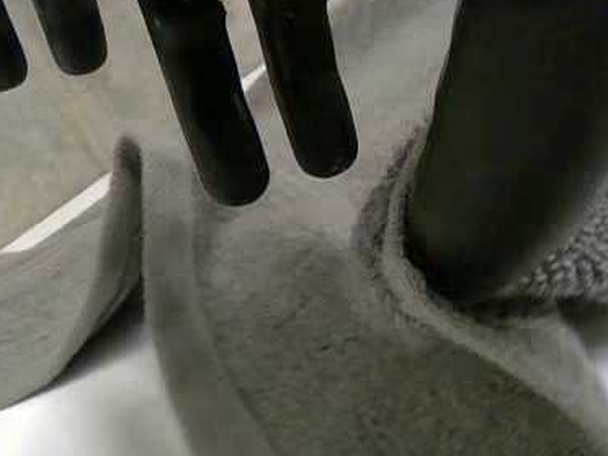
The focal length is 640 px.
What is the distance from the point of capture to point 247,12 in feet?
2.418

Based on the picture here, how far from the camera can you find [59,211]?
60.6cm

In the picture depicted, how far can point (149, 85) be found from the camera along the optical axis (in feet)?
2.201

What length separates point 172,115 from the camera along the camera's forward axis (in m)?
0.687

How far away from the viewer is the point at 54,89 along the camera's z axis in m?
0.610

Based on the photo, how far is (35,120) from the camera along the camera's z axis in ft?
1.969
